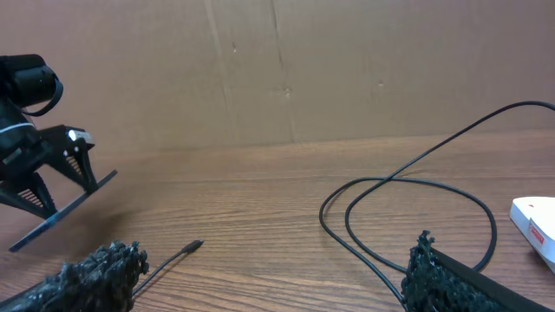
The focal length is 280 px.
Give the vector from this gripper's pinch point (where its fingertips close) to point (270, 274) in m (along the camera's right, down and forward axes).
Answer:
(-0.004, 0.103, 0.228)

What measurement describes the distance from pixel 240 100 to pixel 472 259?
514mm

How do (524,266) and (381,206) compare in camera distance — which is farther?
(381,206)

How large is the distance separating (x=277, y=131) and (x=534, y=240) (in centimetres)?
47.8

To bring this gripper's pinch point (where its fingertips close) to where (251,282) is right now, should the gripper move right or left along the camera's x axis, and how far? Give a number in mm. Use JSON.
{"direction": "left", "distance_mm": 26}

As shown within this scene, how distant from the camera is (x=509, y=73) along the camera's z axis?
1.592 feet

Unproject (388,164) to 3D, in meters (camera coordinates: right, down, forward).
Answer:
(0.198, 0.017, 0.493)

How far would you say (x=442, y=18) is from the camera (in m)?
0.477

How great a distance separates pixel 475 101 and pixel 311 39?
1.078ft

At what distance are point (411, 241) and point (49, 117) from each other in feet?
3.285

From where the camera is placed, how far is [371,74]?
21.61 inches

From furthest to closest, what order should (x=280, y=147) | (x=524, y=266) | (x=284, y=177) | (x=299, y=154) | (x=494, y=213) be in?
(x=280, y=147) → (x=299, y=154) → (x=284, y=177) → (x=494, y=213) → (x=524, y=266)

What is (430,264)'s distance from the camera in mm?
82

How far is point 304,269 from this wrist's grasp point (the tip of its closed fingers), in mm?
248

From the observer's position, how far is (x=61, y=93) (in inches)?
17.17

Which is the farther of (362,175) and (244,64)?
(244,64)

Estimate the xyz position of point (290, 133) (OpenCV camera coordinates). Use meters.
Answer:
(0.035, -0.048, 0.651)

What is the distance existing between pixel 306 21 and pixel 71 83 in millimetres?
657

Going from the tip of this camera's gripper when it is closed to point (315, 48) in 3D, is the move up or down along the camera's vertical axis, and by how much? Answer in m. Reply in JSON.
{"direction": "up", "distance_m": 0.246}

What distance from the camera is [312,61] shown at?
0.568m

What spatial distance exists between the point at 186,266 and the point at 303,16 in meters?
0.476

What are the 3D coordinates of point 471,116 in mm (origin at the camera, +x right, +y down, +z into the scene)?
(374, -73, 531)

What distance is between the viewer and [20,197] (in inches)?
14.95

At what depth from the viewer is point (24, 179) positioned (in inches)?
15.66

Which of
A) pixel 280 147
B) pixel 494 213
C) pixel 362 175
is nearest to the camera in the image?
pixel 494 213

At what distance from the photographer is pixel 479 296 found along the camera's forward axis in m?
0.064
